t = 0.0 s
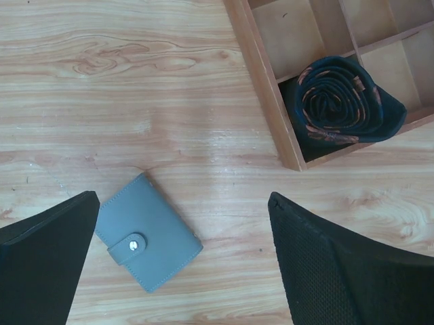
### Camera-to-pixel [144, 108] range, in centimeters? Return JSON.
{"estimate_cm": 30.8}

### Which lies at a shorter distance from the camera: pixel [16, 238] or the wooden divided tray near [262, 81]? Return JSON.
{"estimate": "pixel [16, 238]"}

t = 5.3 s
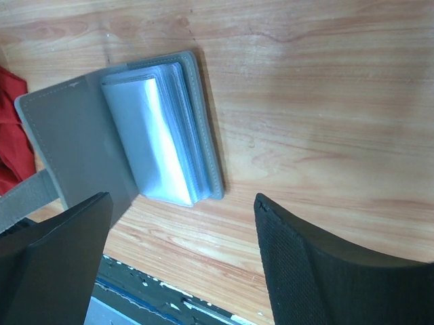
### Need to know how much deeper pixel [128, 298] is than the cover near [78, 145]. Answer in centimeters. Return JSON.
{"estimate_cm": 20.7}

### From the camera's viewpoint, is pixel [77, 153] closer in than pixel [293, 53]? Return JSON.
{"estimate": false}

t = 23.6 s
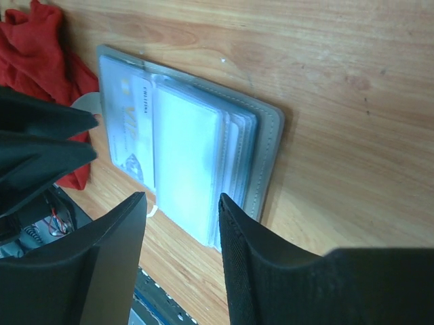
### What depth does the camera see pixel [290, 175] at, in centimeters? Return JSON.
{"estimate_cm": 14.6}

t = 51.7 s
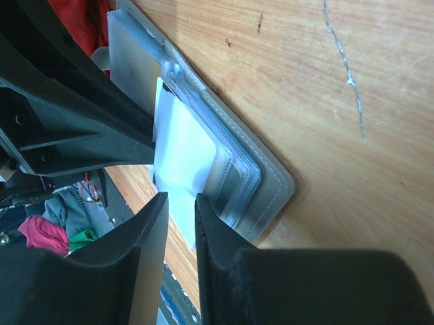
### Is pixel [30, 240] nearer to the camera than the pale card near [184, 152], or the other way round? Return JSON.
{"estimate": "pale card near [184, 152]"}

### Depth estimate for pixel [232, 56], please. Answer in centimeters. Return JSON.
{"estimate_cm": 11.5}

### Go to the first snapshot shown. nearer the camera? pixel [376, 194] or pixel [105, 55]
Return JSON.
{"estimate": "pixel [105, 55]"}

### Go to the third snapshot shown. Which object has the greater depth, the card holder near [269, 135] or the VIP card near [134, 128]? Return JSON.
{"estimate": "VIP card"}

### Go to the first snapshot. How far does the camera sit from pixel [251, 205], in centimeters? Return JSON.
{"estimate_cm": 33.1}

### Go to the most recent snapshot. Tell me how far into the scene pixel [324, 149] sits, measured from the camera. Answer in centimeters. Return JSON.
{"estimate_cm": 9.5}

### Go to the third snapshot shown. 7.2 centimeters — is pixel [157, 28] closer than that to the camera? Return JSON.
{"estimate": false}

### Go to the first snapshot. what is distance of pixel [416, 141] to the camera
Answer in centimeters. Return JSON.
{"estimate_cm": 35.3}

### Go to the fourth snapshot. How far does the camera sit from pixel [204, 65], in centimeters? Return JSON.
{"estimate_cm": 13.2}

